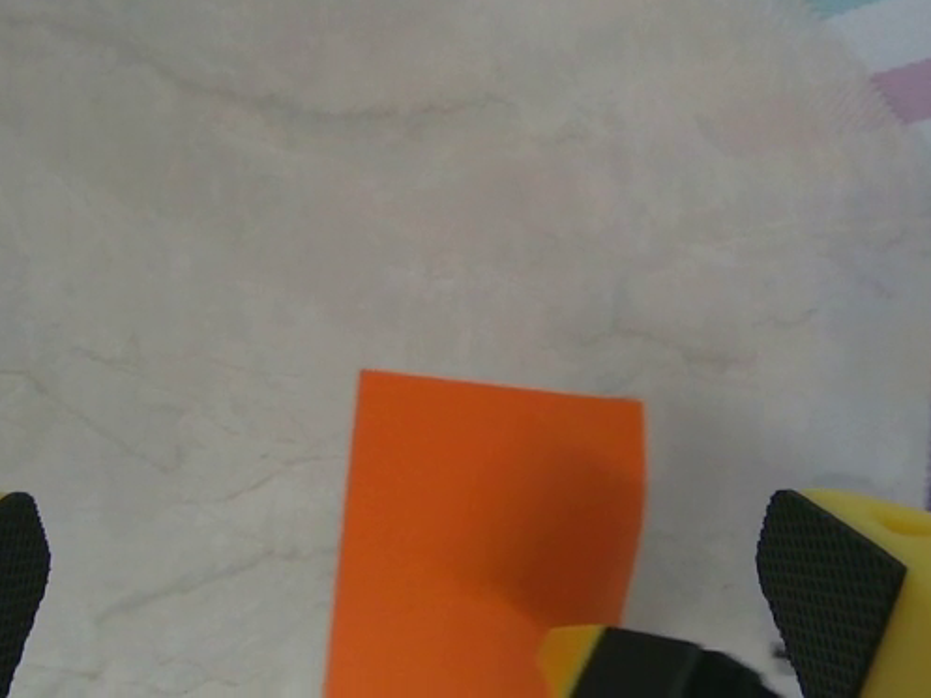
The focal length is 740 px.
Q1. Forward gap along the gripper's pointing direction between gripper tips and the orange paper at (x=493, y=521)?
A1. 18.9 centimetres.

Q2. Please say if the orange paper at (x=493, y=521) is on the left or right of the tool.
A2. Right.

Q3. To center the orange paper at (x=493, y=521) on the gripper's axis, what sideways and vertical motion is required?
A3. Right 4.7 centimetres, down 19.6 centimetres.

